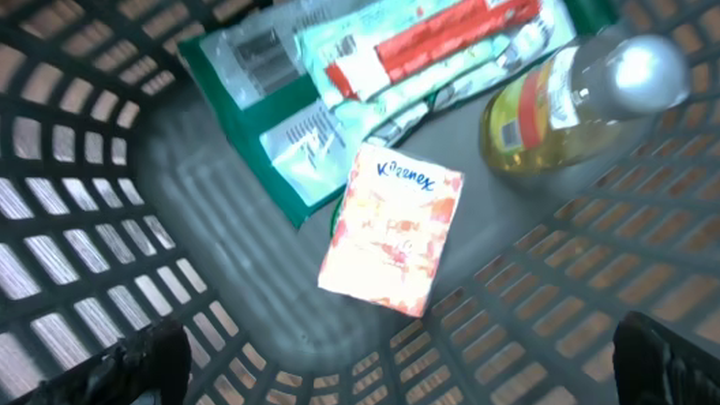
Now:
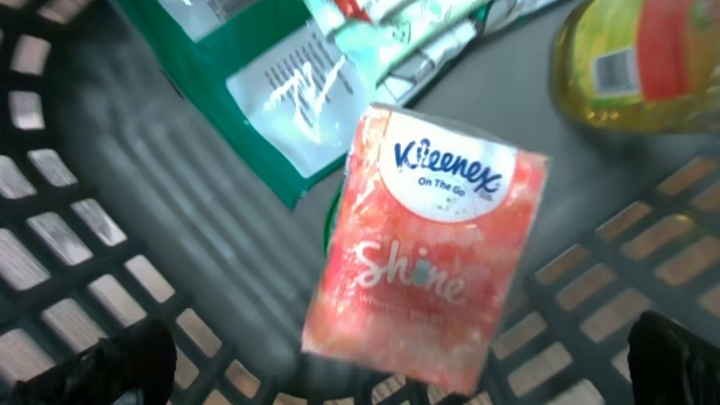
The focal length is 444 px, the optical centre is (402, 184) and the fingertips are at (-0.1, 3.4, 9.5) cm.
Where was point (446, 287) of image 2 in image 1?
[405, 245]
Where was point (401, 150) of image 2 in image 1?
[380, 167]
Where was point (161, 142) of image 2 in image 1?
[204, 179]
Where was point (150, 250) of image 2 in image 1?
[190, 256]
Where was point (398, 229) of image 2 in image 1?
[379, 210]
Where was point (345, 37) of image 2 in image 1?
[342, 110]
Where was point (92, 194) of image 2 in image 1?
[154, 212]
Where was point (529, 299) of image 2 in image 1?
[468, 290]
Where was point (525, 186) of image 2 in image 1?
[450, 188]
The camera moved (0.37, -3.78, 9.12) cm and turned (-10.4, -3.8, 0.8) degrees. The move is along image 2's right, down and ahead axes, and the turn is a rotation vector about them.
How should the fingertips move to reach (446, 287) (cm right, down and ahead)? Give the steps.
In image 1: (405, 245)
Lens distortion: small
With the camera's turn undone = (405, 245) rotated by (10.4, 3.8, -0.8) degrees = (435, 164)
Shift in y = 164 - 287 = -123 px
Pixels from centre = 164 - 184 = -20 px
Depth = (focal length * move down - pixels from centre * move ahead) / shift = (444 * (-3.78) - (-20) * 9.12) / (-123) = (-1678.32 - (-182.4)) / (-123) = -1495.92 / (-123) = 12.2 cm
Right of the camera = (x - centre x) * depth / focal length = (446 - 402) * 12.2 / 444 = 1.2 cm
Down from the camera = (y - centre y) * depth / focal length = (287 - 184) * 12.2 / 444 = 2.8 cm
Offset = (right, down, depth) - fingertips = (1.2, 2.8, 12.2) - (-0.1, 3.4, 9.5) = (1.3, -0.6, 2.7) cm
Is that point where the fingertips would close? no
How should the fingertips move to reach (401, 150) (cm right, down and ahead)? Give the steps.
In image 1: (380, 167)
Lens distortion: small
With the camera's turn undone = (380, 167) rotated by (10.4, 3.8, -0.8) degrees = (409, 85)
Shift in y = 85 - 150 = -65 px
Pixels from centre = 85 - 184 = -99 px
Depth = (focal length * move down - pixels from centre * move ahead) / shift = (444 * (-3.78) - (-99) * 9.12) / (-65) = (-1678.32 - (-902.88)) / (-65) = -775.44 / (-65) = 11.9 cm
Right of the camera = (x - centre x) * depth / focal length = (401 - 402) * 11.9 / 444 = 0.0 cm
Down from the camera = (y - centre y) * depth / focal length = (150 - 184) * 11.9 / 444 = -0.9 cm
Offset = (right, down, depth) - fingertips = (0.0, -0.9, 11.9) - (-0.1, 3.4, 9.5) = (0.1, -4.3, 2.4) cm
Is that point where the fingertips would close? no
